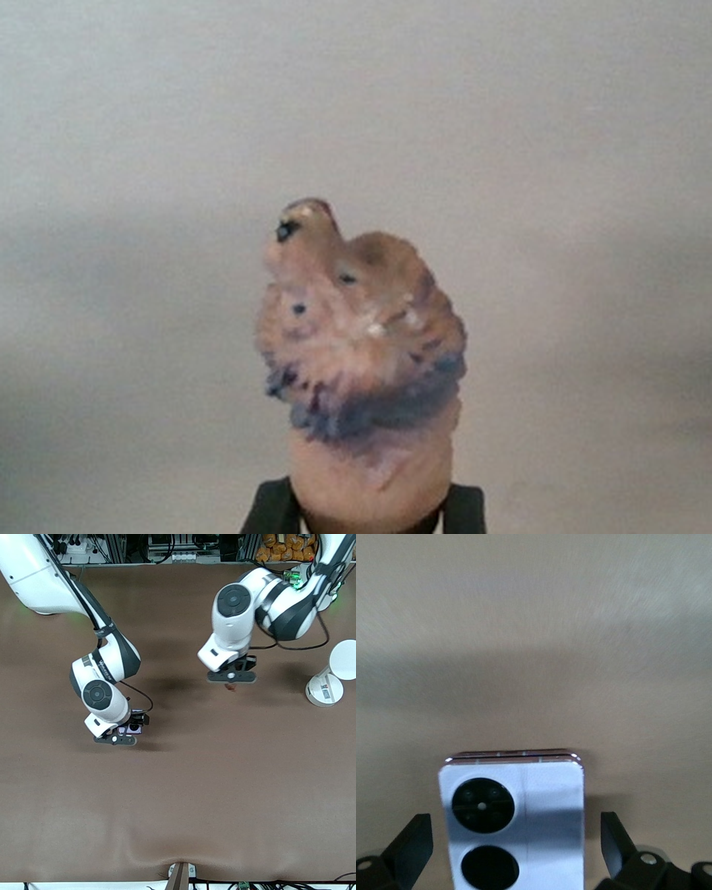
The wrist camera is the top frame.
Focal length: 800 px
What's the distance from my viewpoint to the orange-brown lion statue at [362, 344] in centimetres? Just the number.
12
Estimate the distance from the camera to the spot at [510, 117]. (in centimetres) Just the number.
30
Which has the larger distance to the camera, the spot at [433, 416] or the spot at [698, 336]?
spot at [698, 336]
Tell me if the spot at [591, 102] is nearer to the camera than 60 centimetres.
yes
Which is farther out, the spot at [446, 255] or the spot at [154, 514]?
spot at [154, 514]
